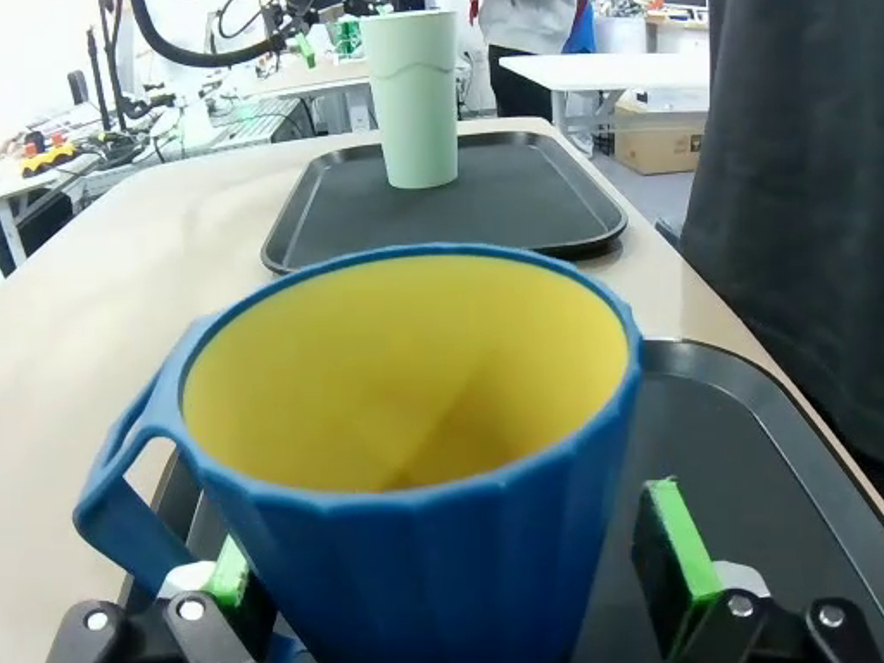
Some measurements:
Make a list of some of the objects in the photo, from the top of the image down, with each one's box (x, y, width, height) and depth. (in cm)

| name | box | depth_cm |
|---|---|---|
| light green cup | [361, 10, 97, 180] | 49.2 |
| white table | [646, 16, 64, 39] | 349.7 |
| white table | [501, 54, 209, 81] | 117.5 |
| cardboard box | [615, 104, 89, 72] | 303.0 |
| black tray | [262, 133, 365, 142] | 53.0 |

